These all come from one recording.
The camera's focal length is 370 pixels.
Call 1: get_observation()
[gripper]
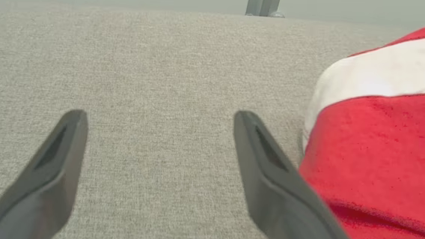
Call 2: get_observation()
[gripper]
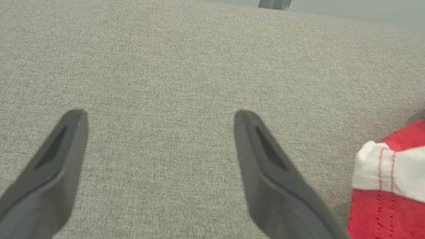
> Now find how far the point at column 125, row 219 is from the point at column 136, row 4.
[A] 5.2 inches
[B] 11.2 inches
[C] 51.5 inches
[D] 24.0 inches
[B] 11.2 inches
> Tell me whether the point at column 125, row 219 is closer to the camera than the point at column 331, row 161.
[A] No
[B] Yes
[B] Yes
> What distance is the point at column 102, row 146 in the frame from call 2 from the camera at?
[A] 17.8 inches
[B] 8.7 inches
[B] 8.7 inches
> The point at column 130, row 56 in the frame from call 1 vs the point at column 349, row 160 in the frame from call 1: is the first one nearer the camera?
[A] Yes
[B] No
[B] No
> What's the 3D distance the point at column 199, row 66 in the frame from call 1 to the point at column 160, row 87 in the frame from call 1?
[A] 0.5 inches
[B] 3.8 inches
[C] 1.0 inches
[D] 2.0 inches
[D] 2.0 inches
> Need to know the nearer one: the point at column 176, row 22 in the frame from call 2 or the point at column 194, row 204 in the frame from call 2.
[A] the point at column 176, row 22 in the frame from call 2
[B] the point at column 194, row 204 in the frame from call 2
[B] the point at column 194, row 204 in the frame from call 2
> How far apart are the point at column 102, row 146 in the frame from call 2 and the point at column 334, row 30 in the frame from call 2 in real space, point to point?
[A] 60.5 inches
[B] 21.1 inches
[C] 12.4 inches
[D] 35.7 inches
[C] 12.4 inches
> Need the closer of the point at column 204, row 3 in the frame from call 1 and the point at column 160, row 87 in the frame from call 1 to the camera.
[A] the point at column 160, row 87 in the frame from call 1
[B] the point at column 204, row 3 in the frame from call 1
[A] the point at column 160, row 87 in the frame from call 1
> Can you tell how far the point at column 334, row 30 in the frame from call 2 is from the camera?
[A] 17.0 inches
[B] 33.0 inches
[A] 17.0 inches
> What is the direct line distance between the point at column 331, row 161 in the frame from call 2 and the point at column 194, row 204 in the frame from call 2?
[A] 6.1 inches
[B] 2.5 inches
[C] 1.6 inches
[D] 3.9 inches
[D] 3.9 inches
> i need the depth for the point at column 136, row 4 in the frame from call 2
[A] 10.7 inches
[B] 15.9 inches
[B] 15.9 inches
